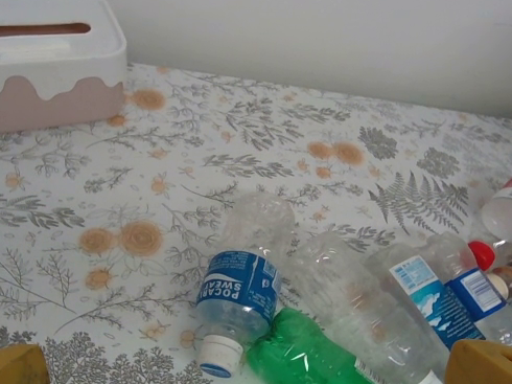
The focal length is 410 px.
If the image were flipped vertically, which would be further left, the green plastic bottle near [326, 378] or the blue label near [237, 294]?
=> the blue label
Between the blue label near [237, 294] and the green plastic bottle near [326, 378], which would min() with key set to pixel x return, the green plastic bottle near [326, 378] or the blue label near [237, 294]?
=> the blue label
